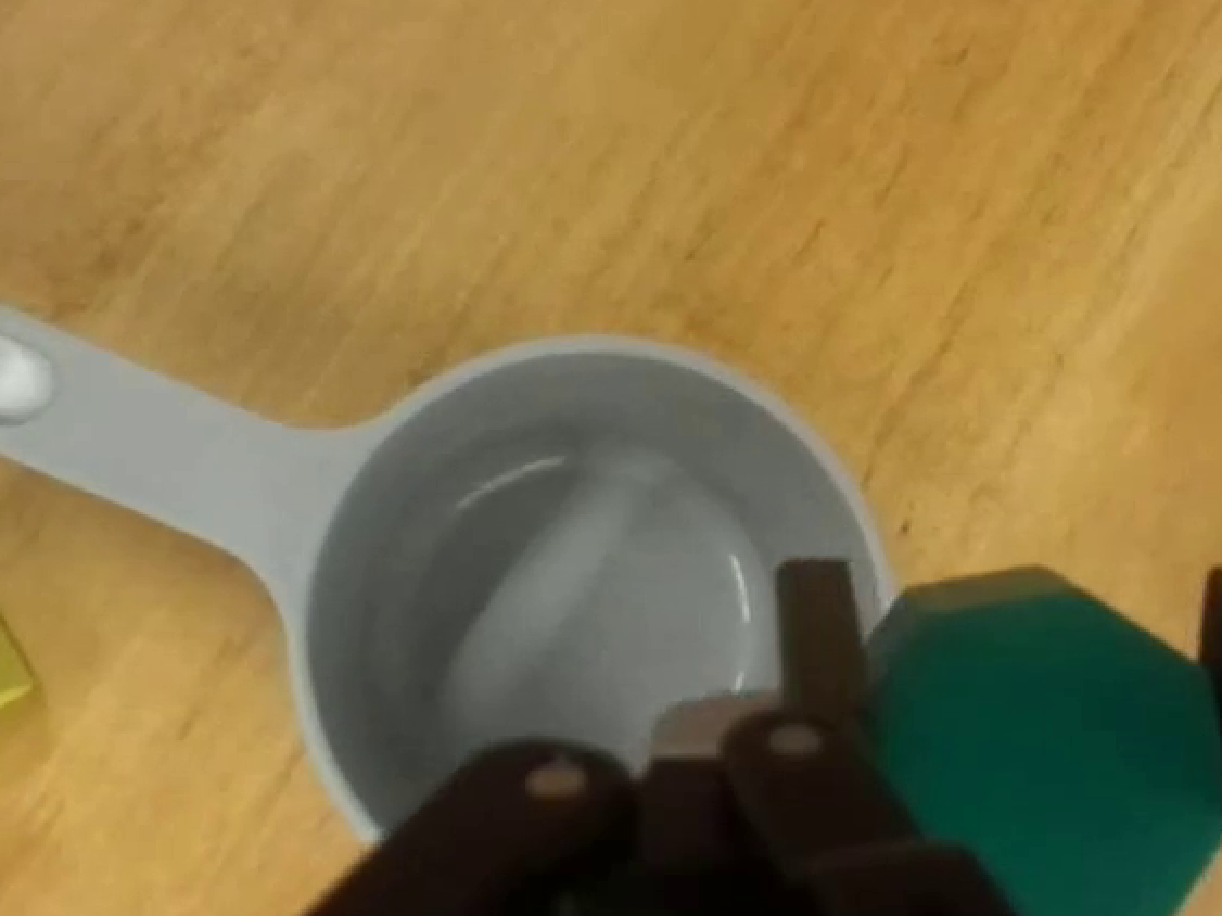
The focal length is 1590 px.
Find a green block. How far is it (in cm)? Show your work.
Location: (1047, 710)
Edges: (903, 596), (1194, 878)
Size in pixels = √((1194 − 903)² + (878 − 596)²) = 405 px
Actual size ≈ 4.1 cm
Distance = focal length × actual size / size in pixels = 1590 × 4.1 / 405 = 16.1 cm
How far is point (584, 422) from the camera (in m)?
0.268
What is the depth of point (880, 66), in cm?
30.3
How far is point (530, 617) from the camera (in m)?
0.279
